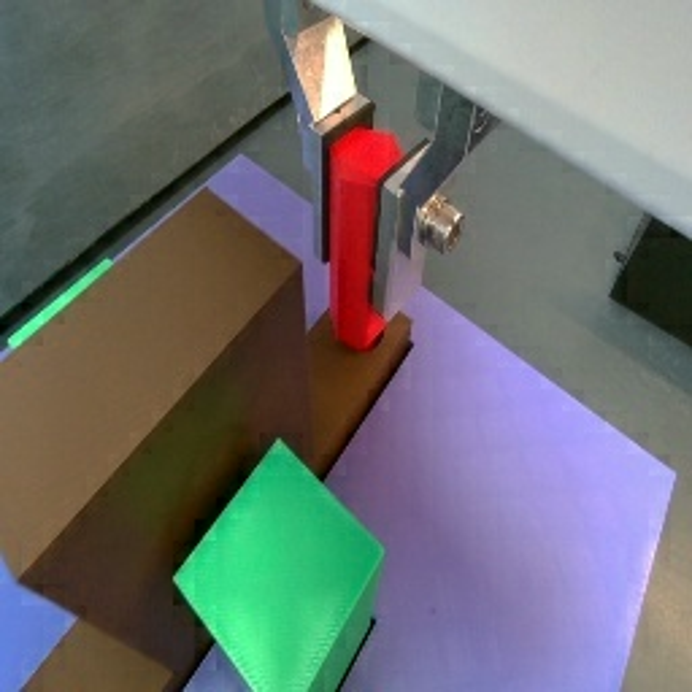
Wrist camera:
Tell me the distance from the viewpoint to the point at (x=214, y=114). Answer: Approximately 13 inches.
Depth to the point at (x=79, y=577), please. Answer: It's about 3 inches away.
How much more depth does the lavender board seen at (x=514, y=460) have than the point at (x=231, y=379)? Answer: The lavender board seen at (x=514, y=460) sits 3 inches further back.
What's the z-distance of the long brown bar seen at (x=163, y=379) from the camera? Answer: Approximately 3 inches.
